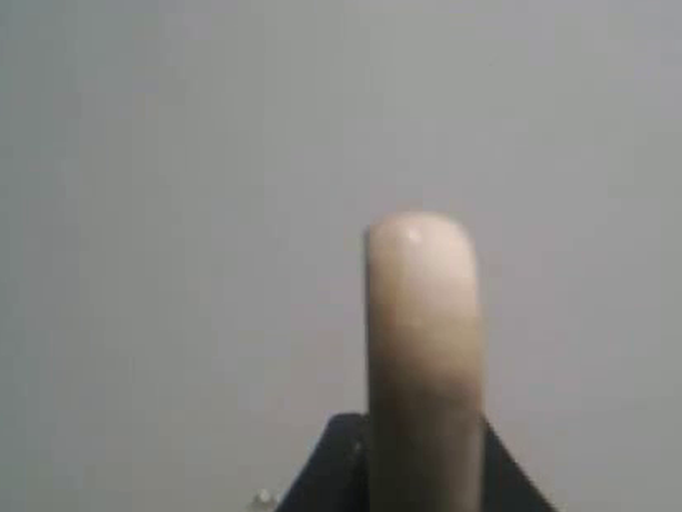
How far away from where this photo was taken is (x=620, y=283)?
1.806 ft

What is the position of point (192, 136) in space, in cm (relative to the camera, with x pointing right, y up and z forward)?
(-11.5, 9.3, 64.1)

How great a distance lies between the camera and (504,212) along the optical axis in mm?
570

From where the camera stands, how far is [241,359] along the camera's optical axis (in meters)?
0.668

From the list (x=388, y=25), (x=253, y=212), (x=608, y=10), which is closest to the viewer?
(x=608, y=10)

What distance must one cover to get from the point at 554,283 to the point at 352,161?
17.1 centimetres

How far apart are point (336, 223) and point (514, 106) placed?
0.159 metres

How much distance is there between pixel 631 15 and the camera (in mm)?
519

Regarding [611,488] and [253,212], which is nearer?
[611,488]

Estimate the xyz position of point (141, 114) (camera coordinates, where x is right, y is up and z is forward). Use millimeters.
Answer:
(-156, 111, 652)

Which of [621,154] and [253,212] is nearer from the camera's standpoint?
[621,154]

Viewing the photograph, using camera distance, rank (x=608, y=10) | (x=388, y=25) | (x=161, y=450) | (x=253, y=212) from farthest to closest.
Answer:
(x=161, y=450) → (x=253, y=212) → (x=388, y=25) → (x=608, y=10)

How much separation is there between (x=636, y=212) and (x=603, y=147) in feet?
0.160

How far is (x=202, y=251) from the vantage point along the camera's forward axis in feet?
2.160

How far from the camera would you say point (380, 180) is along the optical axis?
597mm

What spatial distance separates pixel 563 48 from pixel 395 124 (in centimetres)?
12.8

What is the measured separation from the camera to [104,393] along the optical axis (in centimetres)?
71.8

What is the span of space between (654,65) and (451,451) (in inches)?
19.61

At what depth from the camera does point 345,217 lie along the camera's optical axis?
61.3 centimetres

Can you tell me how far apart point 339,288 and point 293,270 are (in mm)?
40

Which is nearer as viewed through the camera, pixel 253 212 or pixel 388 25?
pixel 388 25

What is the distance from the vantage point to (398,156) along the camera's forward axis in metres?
0.589

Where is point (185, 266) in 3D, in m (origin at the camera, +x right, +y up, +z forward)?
(-0.125, -0.009, 0.666)
